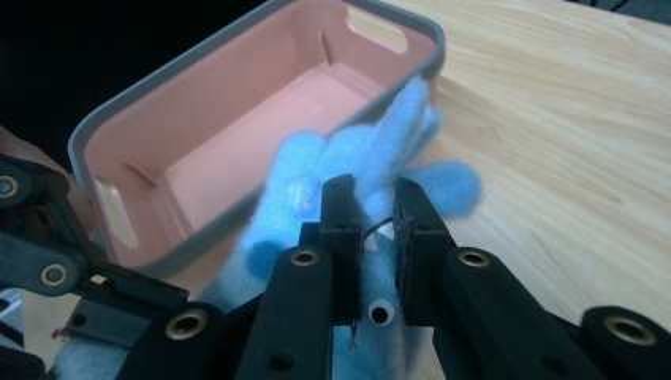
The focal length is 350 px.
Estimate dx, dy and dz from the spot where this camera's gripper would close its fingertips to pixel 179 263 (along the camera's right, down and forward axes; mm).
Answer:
(-95, 35, 79)

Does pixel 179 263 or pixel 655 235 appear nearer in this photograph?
pixel 179 263

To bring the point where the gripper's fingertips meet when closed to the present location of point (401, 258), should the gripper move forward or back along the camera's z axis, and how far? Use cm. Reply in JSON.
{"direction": "back", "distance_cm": 3.3}

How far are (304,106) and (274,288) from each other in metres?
0.318

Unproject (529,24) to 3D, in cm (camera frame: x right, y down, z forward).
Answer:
(20.2, -17.1, 35.4)

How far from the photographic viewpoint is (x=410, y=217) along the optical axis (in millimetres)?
77

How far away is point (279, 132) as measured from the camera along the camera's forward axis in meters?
0.348

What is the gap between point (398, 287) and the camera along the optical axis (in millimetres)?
81

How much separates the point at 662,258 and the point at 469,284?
229 mm

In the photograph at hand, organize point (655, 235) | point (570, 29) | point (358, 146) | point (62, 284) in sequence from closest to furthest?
point (62, 284) → point (358, 146) → point (655, 235) → point (570, 29)

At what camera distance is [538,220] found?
23.7 centimetres

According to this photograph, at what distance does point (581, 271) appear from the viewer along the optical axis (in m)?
0.213

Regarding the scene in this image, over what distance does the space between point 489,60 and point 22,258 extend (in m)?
0.371

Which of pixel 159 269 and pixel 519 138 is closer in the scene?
pixel 159 269

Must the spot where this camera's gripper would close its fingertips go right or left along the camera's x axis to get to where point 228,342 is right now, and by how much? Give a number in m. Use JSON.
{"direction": "left", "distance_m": 0.026}

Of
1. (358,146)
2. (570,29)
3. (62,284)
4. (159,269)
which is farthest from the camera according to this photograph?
(570,29)

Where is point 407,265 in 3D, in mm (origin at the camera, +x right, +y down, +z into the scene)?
(16, 16, 75)

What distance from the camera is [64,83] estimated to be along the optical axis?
47.1 cm

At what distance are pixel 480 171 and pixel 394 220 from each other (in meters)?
0.208

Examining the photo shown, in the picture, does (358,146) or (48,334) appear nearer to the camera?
(358,146)

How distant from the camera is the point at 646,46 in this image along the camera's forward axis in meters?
0.301

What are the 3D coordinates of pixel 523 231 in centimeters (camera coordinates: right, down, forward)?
(13.0, 2.9, 23.6)

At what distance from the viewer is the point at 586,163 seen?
0.253 meters

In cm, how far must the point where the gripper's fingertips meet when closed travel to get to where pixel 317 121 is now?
24.4

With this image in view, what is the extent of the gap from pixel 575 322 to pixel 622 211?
86 millimetres

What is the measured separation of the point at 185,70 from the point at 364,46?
169mm

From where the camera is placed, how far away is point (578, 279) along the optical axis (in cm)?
21.1
